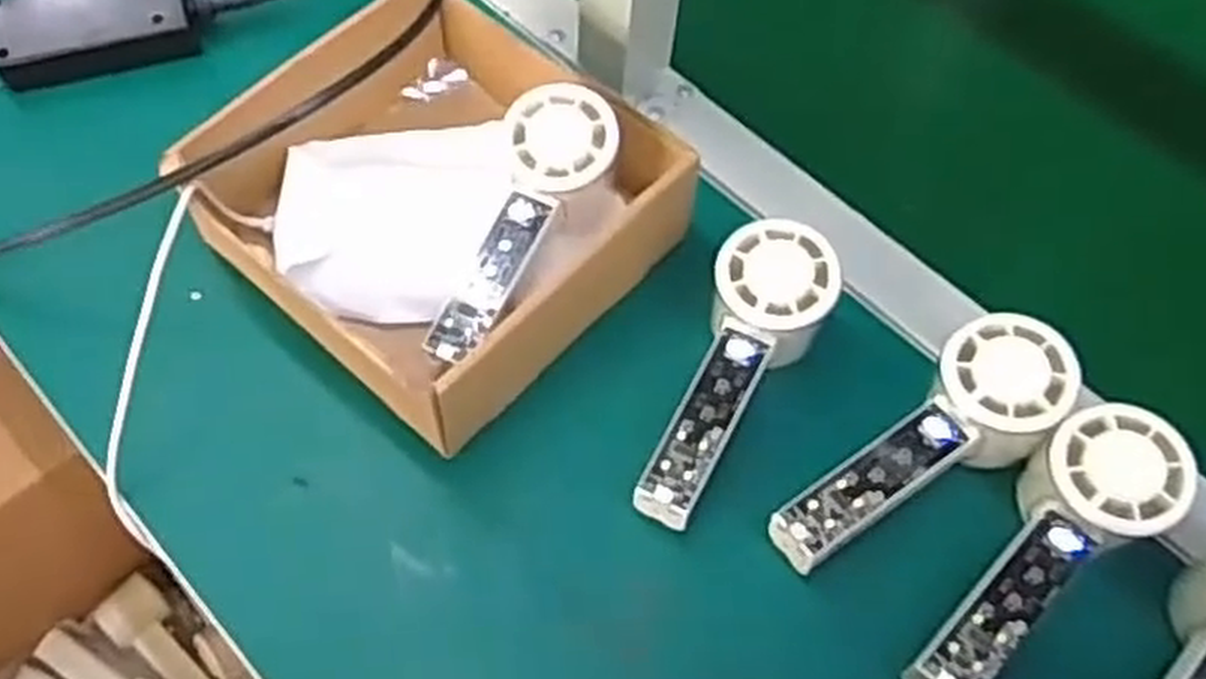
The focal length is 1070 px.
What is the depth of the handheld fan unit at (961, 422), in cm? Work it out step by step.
Edge pixels: (803, 576), (1053, 328)
Actual span ≈ 16.2 cm
Span in pixels = √((1053 − 803)² + (576 − 328)²) = 352 px
Depth = focal length × actual span ÷ span in pixels = 1070 × 16.2 ÷ 352 = 49.2 cm
